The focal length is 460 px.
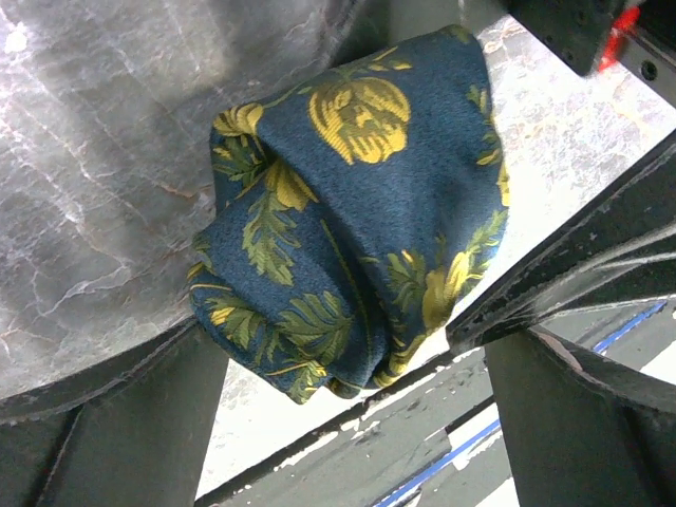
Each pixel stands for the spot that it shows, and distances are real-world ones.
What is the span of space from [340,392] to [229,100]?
3.59 inches

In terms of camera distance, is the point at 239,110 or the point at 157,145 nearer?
the point at 239,110

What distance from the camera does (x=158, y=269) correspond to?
14.4 centimetres

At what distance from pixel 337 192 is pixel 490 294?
0.131 ft

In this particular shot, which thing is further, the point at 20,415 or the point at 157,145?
the point at 157,145

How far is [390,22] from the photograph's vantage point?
139 millimetres

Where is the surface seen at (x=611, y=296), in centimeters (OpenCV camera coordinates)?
(6.7, 1.0, 10.8)

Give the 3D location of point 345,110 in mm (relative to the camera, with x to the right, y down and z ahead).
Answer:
(2, -32, 102)

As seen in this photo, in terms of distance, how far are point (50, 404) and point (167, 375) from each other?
29mm

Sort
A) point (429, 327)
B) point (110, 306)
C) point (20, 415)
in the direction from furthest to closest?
point (110, 306), point (429, 327), point (20, 415)

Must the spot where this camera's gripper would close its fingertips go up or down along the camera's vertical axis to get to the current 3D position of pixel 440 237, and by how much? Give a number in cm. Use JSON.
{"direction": "up", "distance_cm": 2.3}

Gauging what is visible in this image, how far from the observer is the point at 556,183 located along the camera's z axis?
22.7cm

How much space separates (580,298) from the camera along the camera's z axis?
107 millimetres

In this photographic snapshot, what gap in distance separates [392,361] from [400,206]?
0.136 feet

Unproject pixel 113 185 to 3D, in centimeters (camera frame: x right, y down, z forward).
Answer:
(-6.3, -1.9, 13.1)

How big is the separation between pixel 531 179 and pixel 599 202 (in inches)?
5.69

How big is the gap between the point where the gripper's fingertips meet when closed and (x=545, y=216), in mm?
136

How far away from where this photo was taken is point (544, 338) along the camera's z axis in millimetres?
103

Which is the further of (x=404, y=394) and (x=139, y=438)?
(x=404, y=394)

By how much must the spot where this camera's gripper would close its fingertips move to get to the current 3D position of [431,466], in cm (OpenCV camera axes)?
(4.5, 9.6, 9.4)

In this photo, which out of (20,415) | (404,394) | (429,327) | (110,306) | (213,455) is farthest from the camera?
(404,394)

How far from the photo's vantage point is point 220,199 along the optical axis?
124 millimetres

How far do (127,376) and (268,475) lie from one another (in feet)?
0.402

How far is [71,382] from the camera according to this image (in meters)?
0.087

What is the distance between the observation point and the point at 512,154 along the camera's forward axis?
205mm

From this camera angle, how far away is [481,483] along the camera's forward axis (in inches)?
10.53

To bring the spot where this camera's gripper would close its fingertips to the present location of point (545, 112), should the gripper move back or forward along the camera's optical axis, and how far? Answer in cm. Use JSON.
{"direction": "forward", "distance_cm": 5.9}
